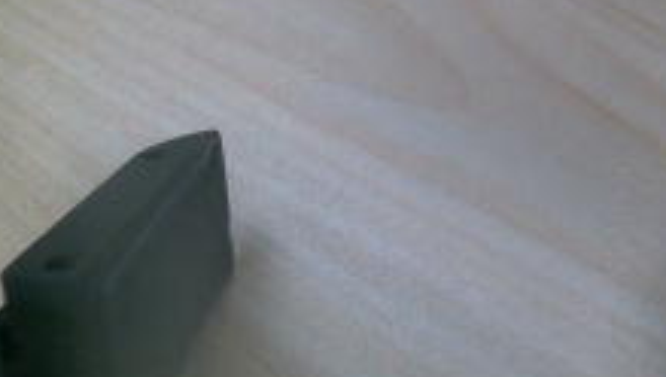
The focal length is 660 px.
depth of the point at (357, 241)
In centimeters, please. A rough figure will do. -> Approx. 11 centimeters
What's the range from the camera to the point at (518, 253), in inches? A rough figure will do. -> Approx. 4 inches
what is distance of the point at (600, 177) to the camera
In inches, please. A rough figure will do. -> Approx. 4 inches
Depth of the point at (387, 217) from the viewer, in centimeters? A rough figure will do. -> Approx. 11 centimeters
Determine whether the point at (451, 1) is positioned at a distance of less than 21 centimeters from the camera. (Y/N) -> Y
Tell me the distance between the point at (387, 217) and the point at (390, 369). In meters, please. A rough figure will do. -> Approx. 0.02 meters
